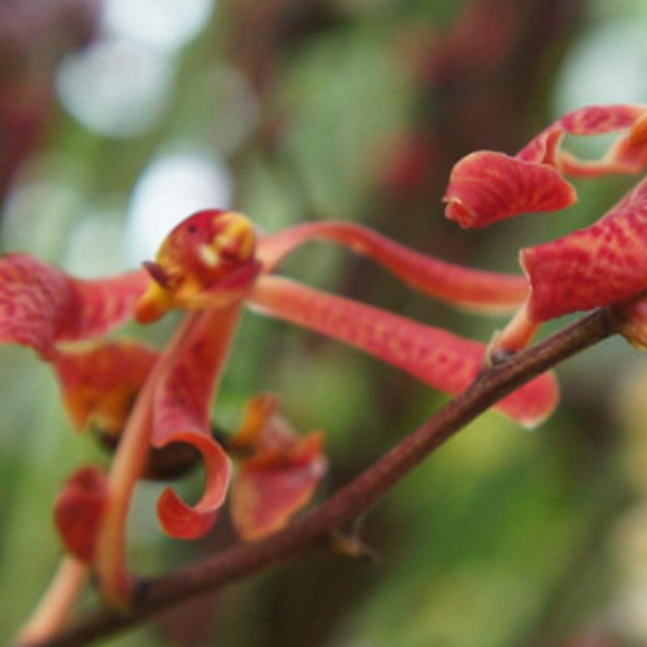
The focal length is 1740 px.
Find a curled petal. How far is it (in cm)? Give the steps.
Location: (399, 342)
Edge pixels: (257, 286), (557, 403)
Size in the image = sqrt((557 - 257)**2 + (403 - 286)**2) = 322 px
True size ~ 3.0 cm
Distance = focal length * true size / size in the image = 1740 * 3.0 / 322 = 16.2 cm
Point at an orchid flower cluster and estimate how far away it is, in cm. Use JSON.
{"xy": [641, 275], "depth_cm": 13.2}
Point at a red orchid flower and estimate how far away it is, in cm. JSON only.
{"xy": [197, 356], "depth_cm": 16.1}
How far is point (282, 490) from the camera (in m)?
0.165
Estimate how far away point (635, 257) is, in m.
0.131
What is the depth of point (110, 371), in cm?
16.7
